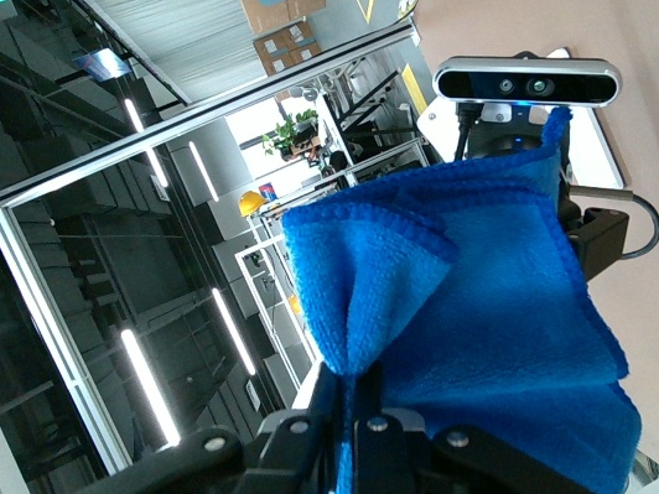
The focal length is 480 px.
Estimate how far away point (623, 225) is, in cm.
29.9
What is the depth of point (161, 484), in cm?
9.5
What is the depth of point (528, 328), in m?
0.159
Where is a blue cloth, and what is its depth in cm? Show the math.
Location: (437, 271)
Opposite edges: (328, 365), (591, 304)
Apparent size = √((591 − 328)² + (365 − 304)²) = 270 px
Physical size ≈ 8.9 cm
Distance from the camera = focal length × physical size / apparent size = 480 × 8.9 / 270 = 15.8 cm
